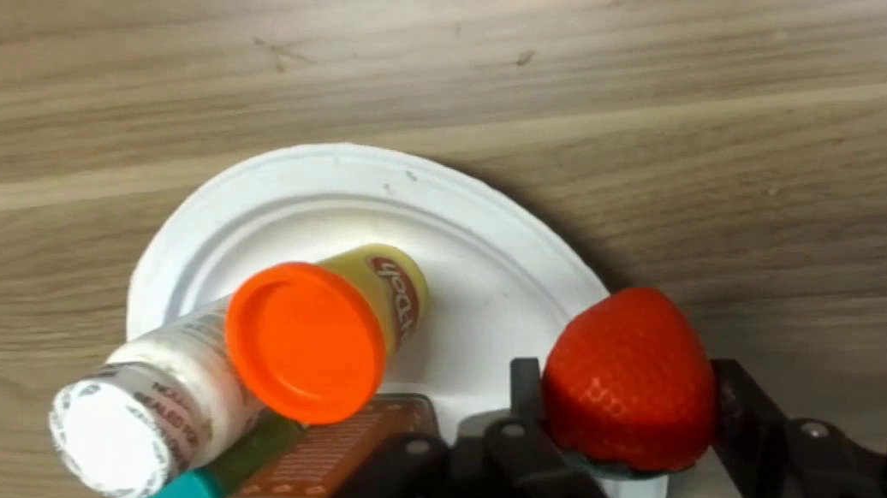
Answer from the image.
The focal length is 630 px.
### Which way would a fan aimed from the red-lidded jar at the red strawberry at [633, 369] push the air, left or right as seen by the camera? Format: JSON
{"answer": "right"}

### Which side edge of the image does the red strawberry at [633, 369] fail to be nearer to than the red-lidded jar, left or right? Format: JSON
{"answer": "left"}

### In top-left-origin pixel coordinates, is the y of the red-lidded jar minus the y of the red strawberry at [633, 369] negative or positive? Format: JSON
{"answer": "positive"}

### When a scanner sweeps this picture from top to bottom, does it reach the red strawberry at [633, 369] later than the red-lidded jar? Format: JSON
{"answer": "no"}

